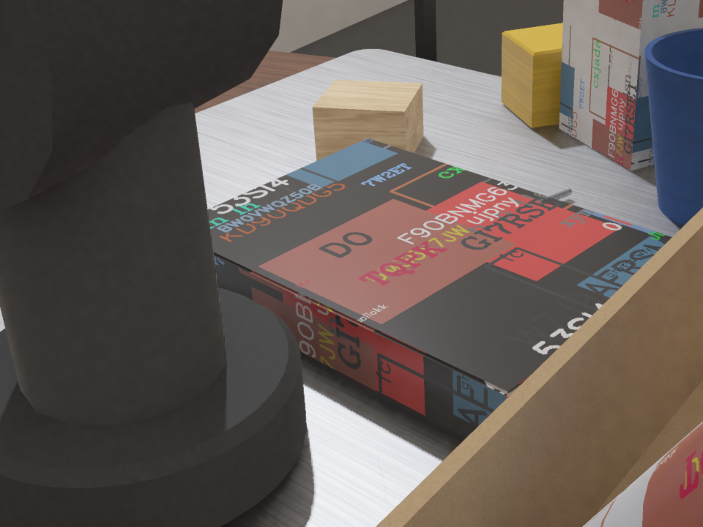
Q: How far into the scene is the book at pixel x=422, y=274, counting from the camera?
[A] 444 mm
[B] 304 mm
A: A
Q: 300 mm — is the block at pixel x=368, y=115 closer than that to the camera?
[A] No
[B] Yes
A: A
Q: Estimate the distance between the camera and pixel x=440, y=372.
[A] 829 mm
[B] 391 mm
A: B
Q: Are the camera and pixel x=377, y=107 less than 200 mm apart?
[A] Yes
[B] No
A: B
Q: I'd like the distance from the camera to pixel x=199, y=96.
[A] 337 mm
[B] 472 mm
[C] 661 mm
A: A
